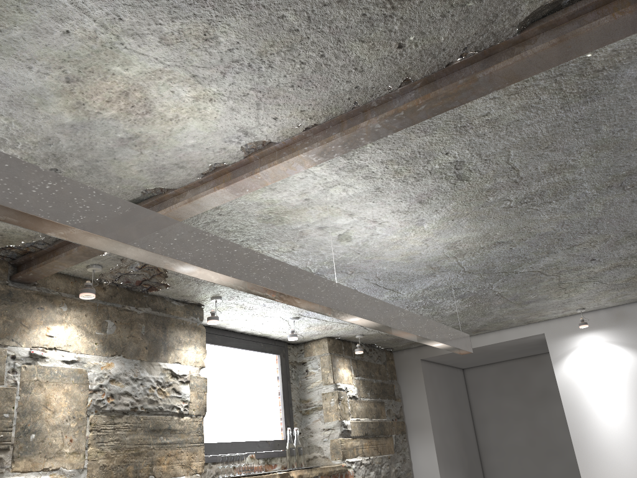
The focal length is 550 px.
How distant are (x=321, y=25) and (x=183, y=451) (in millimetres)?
2645

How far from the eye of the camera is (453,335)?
3.12 meters

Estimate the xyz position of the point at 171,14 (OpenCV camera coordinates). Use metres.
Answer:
(-0.36, -0.54, 1.34)

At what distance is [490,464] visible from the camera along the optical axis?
6.51 metres

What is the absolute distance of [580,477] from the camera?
598 cm

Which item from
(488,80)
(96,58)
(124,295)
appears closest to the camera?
(96,58)

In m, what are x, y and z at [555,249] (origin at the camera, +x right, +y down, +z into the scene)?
(1.43, 0.06, 3.32)

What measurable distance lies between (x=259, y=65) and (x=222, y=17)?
20cm

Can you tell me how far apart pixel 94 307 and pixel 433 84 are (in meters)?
2.20

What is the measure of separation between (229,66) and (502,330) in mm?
4693

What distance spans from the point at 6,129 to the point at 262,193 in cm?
93

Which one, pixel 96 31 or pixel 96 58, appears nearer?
pixel 96 31

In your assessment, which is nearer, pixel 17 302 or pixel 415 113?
pixel 415 113

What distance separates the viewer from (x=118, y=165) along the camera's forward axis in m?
1.95

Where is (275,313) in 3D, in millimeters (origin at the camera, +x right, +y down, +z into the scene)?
(-315, 553, 4072)

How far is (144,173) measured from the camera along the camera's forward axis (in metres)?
2.03

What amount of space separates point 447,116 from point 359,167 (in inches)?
16.1

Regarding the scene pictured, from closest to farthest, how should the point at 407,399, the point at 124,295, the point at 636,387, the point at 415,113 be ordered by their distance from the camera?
1. the point at 415,113
2. the point at 124,295
3. the point at 636,387
4. the point at 407,399

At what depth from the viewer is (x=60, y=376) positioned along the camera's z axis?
8.84 ft

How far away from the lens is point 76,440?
267cm

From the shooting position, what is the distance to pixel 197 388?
3.42 m

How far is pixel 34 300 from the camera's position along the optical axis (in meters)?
2.70
